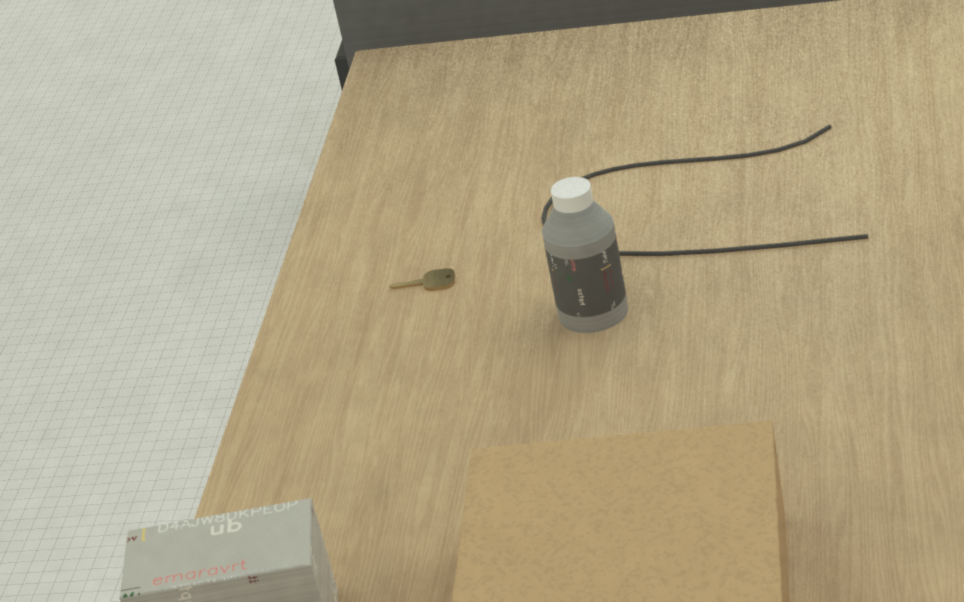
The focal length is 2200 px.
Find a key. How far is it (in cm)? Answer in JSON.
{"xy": [431, 281], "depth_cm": 178.1}
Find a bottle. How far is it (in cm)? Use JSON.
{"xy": [584, 259], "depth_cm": 165.0}
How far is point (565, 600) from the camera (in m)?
1.32
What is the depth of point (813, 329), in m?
1.64
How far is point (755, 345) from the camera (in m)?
1.64
